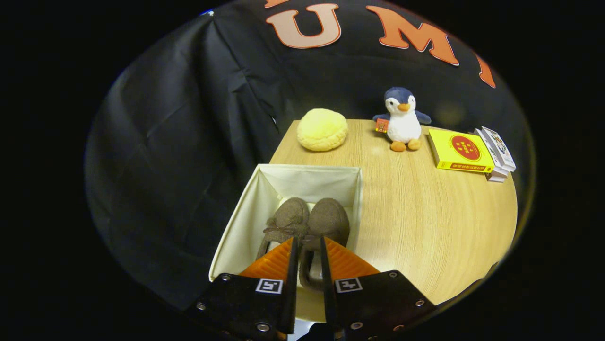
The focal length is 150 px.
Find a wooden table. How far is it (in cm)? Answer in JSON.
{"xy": [426, 222], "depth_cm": 28.4}
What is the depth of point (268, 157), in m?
0.985
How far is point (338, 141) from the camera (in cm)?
45.9
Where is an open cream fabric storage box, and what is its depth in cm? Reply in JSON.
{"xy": [309, 170], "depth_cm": 25.8}
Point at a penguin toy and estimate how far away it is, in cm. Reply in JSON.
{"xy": [401, 118], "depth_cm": 37.2}
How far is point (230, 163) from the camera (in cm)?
72.2
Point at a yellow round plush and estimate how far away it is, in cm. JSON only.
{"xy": [322, 129], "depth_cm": 42.7}
